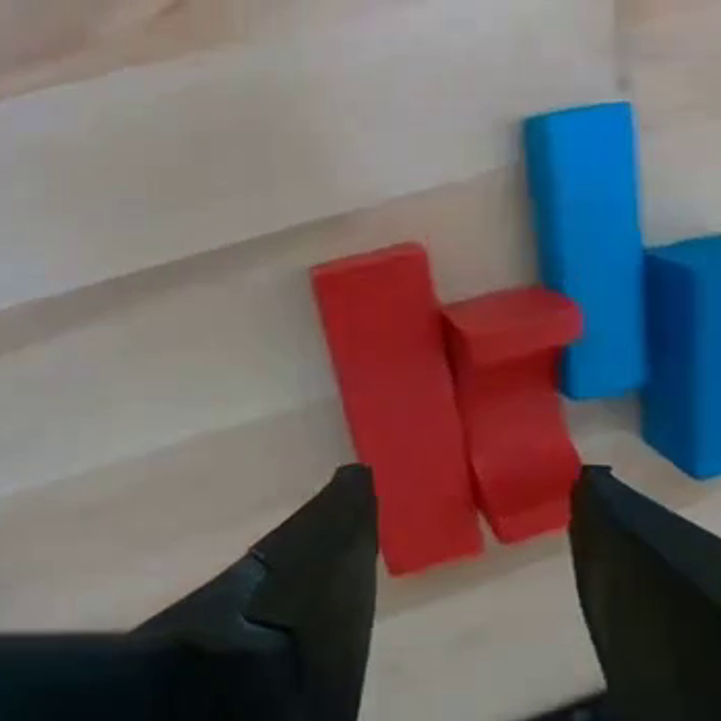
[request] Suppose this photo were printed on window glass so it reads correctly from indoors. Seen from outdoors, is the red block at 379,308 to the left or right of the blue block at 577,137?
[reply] Right.
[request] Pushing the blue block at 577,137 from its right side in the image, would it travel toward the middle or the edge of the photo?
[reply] The middle.
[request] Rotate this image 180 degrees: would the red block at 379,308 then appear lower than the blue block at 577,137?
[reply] No.
